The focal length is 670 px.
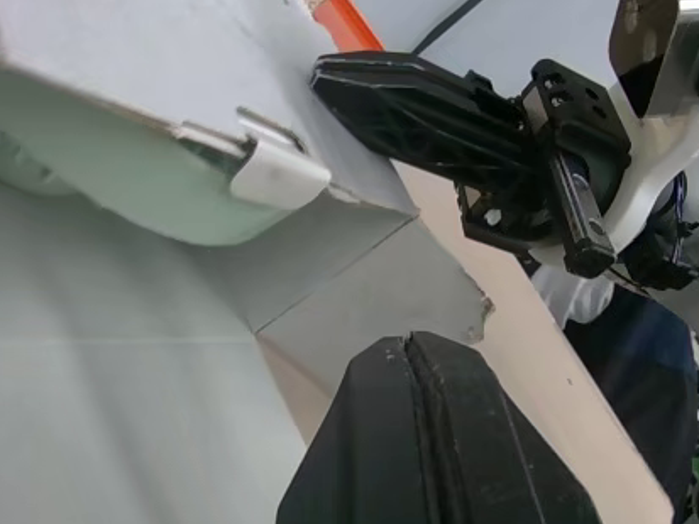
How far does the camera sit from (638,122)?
21.7 cm

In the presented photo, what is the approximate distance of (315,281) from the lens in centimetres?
25.1

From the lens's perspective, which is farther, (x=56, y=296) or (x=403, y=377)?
(x=56, y=296)

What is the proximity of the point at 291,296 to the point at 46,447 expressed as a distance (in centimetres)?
11.3

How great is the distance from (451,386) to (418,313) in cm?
17.9

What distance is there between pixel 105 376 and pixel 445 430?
0.483 feet

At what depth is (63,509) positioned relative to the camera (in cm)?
15.5

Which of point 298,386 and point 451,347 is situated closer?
point 451,347

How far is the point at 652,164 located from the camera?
0.711ft

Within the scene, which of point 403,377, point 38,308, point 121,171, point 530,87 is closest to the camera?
point 403,377

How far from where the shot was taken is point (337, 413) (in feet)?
0.24

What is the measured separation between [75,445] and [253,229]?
0.07 metres

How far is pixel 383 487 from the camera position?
0.197 ft

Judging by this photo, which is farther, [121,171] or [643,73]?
[643,73]

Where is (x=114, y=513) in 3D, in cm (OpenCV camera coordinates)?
(-6.0, 6.4, 16.5)

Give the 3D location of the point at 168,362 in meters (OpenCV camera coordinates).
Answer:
(-0.058, 0.032, 0.213)

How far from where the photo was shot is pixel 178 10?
0.16 m

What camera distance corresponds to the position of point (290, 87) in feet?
0.63

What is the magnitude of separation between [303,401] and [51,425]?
112 mm

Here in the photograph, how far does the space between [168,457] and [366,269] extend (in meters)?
0.10

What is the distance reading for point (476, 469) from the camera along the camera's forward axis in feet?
0.20

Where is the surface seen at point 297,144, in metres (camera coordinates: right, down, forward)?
(-0.013, -0.030, 0.173)

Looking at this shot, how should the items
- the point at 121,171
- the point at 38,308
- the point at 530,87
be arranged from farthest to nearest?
the point at 530,87 → the point at 38,308 → the point at 121,171
